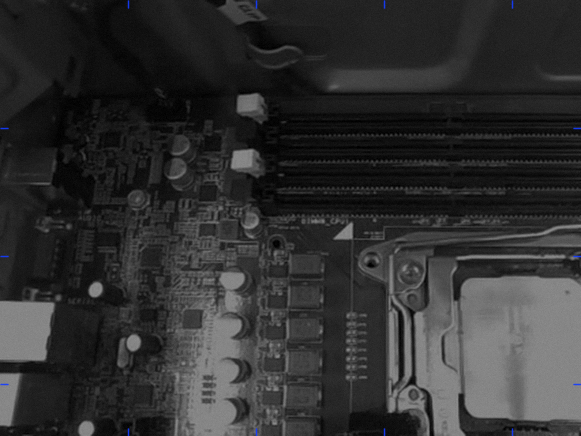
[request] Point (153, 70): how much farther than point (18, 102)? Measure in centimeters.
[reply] 3.7 cm.
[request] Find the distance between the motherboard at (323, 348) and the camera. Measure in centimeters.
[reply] 17.5 cm.
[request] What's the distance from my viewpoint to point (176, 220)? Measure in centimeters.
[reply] 19.5 cm.
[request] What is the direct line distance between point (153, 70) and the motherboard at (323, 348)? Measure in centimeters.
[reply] 11.1 cm.
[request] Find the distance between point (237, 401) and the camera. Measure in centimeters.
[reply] 17.2 cm.
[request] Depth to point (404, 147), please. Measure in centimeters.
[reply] 18.9 cm.
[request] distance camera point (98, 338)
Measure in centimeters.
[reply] 18.6 cm.
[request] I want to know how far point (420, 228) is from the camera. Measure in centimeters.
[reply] 18.1 cm.
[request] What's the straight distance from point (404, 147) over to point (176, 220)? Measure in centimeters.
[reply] 8.4 cm.
